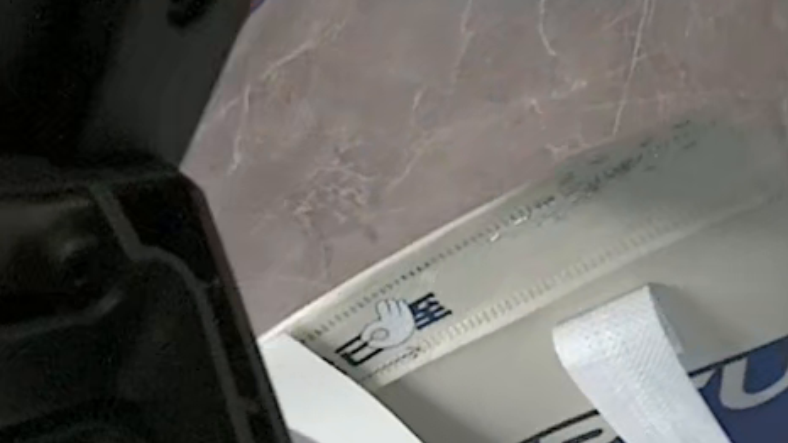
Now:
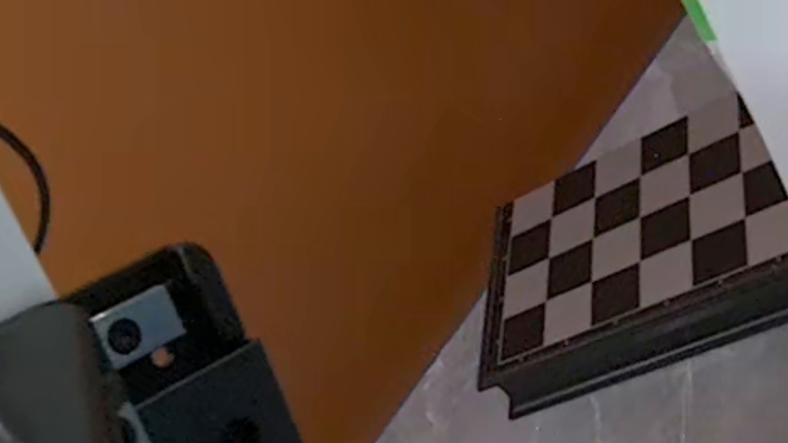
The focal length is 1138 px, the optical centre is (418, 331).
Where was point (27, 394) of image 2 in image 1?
moved
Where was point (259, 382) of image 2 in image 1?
moved
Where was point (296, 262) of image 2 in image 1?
out of view
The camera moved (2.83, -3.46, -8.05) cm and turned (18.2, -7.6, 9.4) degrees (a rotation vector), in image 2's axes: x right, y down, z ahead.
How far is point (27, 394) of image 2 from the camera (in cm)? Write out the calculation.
In image 1: it moved, so can't triangulate
Depth by eye ≈ 15.0 cm
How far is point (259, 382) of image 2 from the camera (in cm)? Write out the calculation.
In image 1: it moved, so can't triangulate
Depth by eye ≈ 20.7 cm
